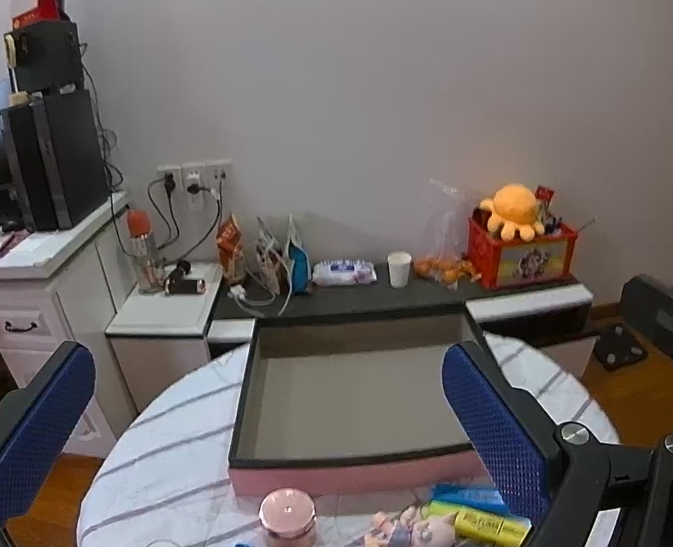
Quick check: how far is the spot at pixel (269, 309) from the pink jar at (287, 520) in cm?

~93.5 cm

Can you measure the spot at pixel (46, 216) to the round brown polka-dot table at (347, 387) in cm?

I don't see the round brown polka-dot table anywhere in the frame.

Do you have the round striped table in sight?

yes

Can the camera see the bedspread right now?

no

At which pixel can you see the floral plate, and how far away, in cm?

There isn't a floral plate in this view.

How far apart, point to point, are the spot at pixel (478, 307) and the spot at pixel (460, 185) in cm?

~40.9 cm

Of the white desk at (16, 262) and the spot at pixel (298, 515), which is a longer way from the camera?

the white desk at (16, 262)

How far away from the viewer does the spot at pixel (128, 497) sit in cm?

~34.1 cm

